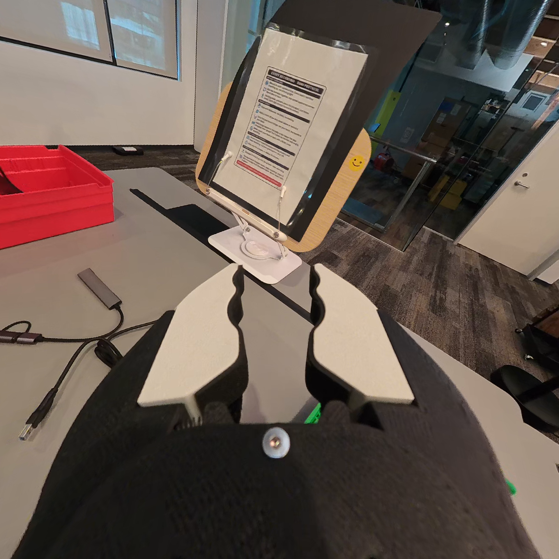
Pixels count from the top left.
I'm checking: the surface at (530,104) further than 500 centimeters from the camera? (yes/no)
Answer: no
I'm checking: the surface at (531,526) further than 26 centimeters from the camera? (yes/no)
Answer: yes
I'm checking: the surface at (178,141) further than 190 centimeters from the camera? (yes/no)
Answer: yes
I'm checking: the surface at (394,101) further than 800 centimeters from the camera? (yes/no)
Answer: no
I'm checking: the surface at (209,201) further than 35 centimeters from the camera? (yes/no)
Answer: yes
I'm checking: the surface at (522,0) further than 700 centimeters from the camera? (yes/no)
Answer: no
